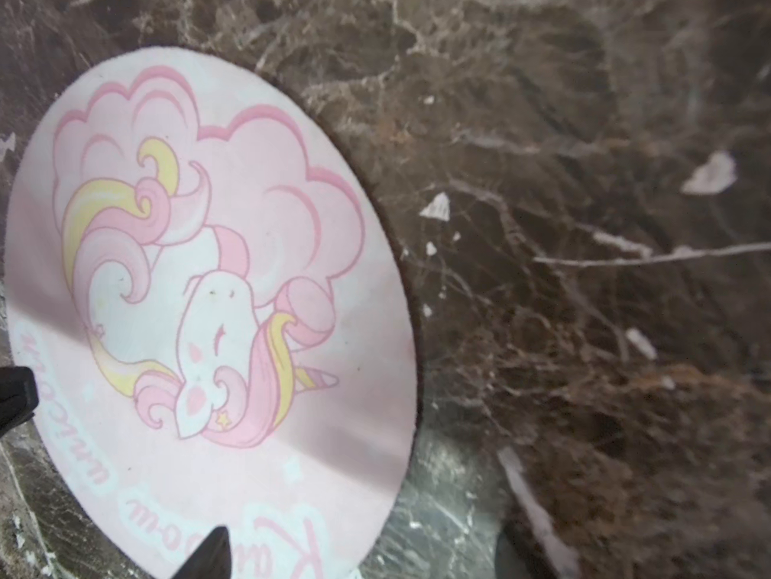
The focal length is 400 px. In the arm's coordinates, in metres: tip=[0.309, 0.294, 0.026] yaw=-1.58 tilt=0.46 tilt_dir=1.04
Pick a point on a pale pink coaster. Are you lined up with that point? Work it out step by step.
Pale pink coaster: pixel (211, 322)
Spot straight below the gripper: (401, 464)
Gap right in the image ≈ -0.066 m
Gap up in the image ≈ 0.028 m
Image right, in the arm's axes = (cos(yaw), sin(yaw)) = (cos(-1.58), sin(-1.58)) = (-0.009, -1.000)
Image up, in the arm's axes = (-sin(yaw), cos(yaw)) = (1.000, -0.009)
Move = gap right * image right + gap up * image up = -0.066 * (-0.009, -1.000) + 0.028 * (1.000, -0.009) = (0.029, 0.066) m
New position = tip + move = (0.309, 0.294) + (0.029, 0.066) = (0.338, 0.360) m
Distance to move = sqrt(0.029^2 + 0.066^2) = 0.072 m
Lined up (within 0.02 m)? 0.072 >= 0.02, so no
